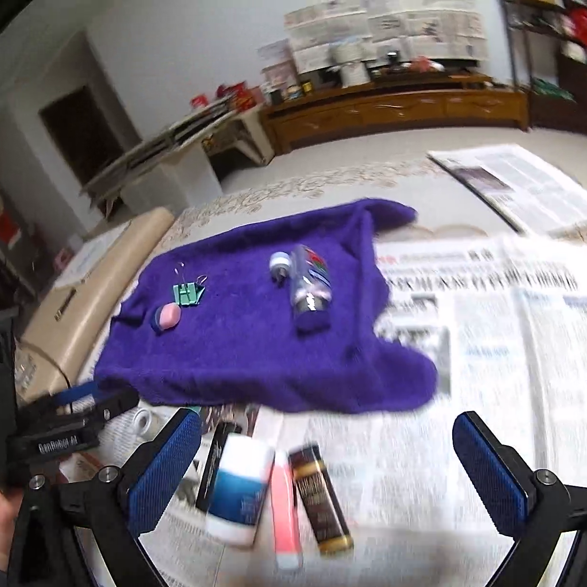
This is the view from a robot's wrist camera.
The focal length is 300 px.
Q: For a 0.06 metres opening, is the bottle at pixel 311,288 narrow enough? Reply YES or NO.
A: YES
Q: I want to know how far the pink tube is from the camera. Reply in plain English.
A: I'd estimate 0.177 metres.
Q: How far are the towel at pixel 234,347 and the pink tube at pixel 282,487 from each other? Reply in plain English.
A: The distance is about 0.145 metres.
